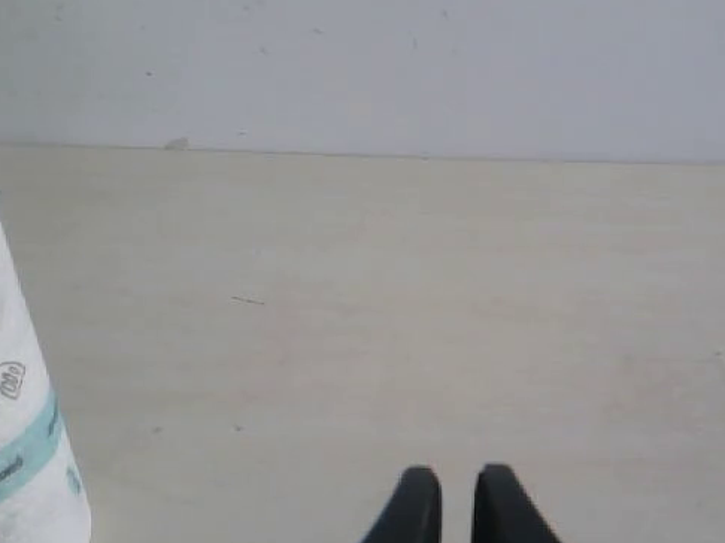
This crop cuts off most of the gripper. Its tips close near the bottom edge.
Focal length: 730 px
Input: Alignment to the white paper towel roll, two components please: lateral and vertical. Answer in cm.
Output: 15.7 cm to the left, 9.5 cm down
